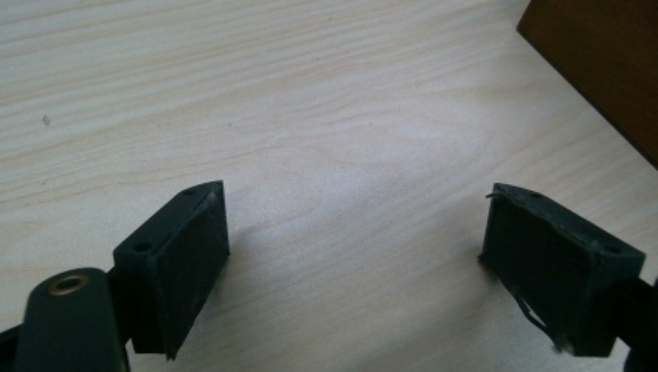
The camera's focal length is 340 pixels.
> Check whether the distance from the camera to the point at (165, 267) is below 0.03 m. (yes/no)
No.
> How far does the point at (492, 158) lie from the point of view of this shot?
~0.117 m.
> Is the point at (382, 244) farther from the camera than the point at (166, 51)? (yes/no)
No.
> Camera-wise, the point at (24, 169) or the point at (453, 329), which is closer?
The point at (453, 329).
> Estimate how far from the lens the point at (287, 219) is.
~0.106 m.
